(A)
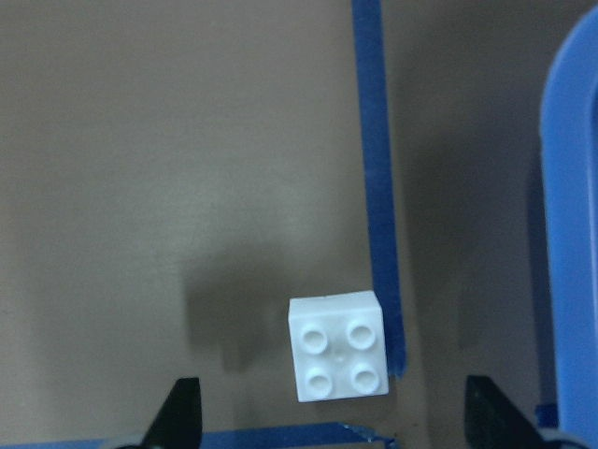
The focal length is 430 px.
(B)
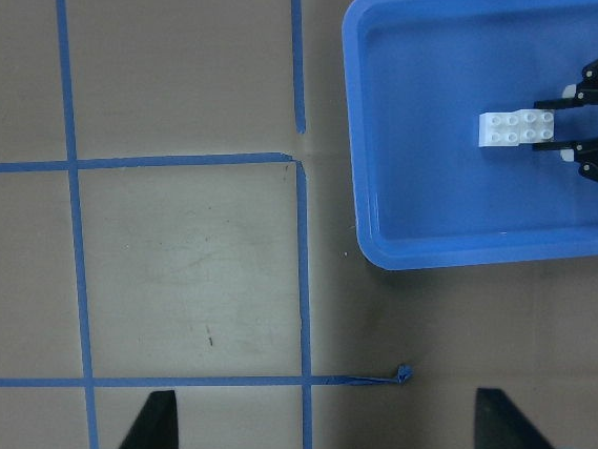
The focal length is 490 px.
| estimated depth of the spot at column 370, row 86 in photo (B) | 48.7 centimeters |
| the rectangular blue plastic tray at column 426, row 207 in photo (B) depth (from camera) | 50.0 centimeters |
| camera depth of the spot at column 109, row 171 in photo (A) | 16.3 centimeters |
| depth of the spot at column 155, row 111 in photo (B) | 50.0 centimeters |
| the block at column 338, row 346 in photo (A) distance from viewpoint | 15.0 centimeters |
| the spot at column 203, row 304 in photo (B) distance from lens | 52.1 centimeters |
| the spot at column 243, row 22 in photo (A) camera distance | 15.3 centimeters |
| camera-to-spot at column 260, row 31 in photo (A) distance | 15.3 centimeters |
